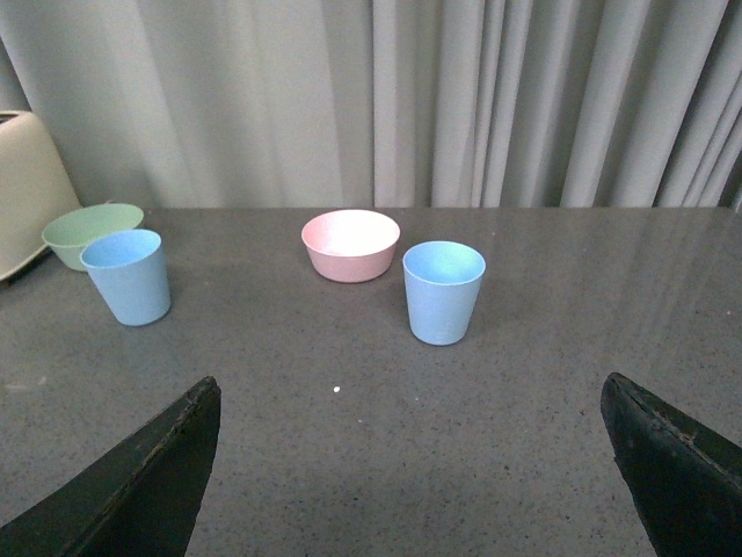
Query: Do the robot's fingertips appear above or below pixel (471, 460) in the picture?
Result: above
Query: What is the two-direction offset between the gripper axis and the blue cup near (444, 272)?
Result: right: 6.6 cm and down: 15.9 cm
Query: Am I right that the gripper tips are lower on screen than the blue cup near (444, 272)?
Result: yes
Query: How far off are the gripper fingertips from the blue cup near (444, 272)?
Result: 38.6 cm
